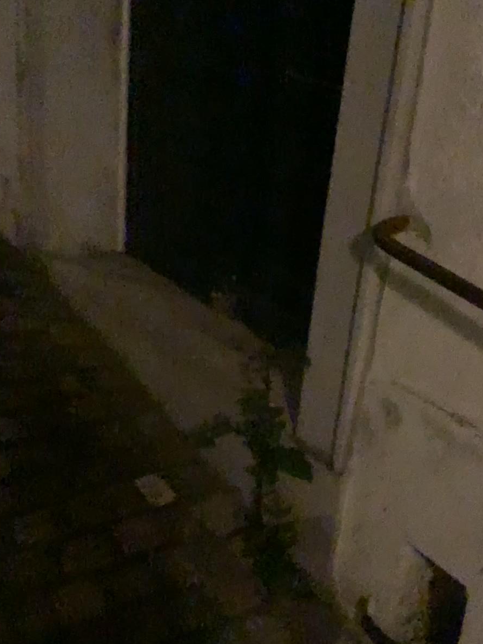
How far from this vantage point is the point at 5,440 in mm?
1880

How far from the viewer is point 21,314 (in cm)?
232

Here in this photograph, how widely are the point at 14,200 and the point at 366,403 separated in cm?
145

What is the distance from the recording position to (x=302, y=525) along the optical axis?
1637 millimetres

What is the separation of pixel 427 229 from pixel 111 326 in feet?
3.44

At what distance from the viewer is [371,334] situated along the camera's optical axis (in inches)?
57.4

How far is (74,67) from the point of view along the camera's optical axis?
231 centimetres

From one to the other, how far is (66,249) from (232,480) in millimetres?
975

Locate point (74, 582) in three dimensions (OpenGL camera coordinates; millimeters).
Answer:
(-305, -476, -1586)

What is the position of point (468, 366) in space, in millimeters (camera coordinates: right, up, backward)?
(345, -69, -1306)

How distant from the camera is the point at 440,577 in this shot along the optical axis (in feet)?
4.62

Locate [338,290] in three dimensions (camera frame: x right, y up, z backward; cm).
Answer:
(17, 5, -148)

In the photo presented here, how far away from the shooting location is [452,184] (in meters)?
1.27

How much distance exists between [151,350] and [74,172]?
26.6 inches

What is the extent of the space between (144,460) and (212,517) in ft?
0.72

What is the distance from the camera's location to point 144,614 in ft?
5.10

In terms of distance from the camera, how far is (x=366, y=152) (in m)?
1.37
